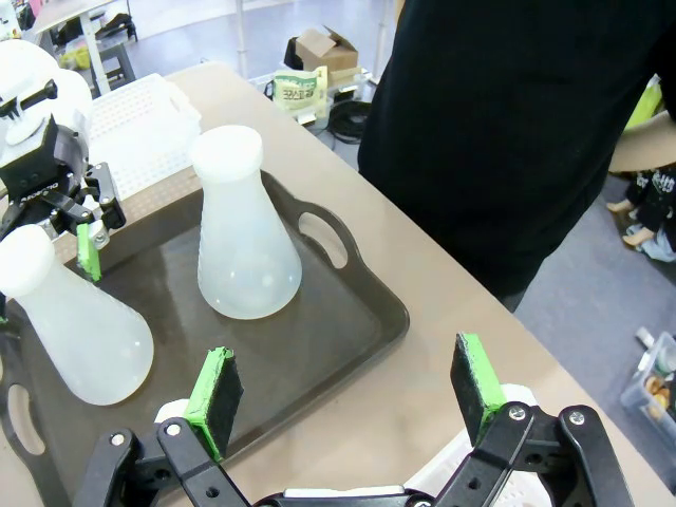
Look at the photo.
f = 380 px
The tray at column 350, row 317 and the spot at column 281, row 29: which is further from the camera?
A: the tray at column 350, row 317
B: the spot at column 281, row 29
B
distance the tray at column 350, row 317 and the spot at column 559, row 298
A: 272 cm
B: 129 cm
B
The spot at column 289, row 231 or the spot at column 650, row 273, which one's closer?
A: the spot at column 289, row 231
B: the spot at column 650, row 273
A
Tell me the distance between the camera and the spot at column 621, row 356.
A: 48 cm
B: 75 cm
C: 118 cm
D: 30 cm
C
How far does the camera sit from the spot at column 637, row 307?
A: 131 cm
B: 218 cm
A
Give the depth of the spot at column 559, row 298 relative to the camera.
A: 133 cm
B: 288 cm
A
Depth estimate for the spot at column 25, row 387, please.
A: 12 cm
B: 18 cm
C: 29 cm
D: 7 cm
C
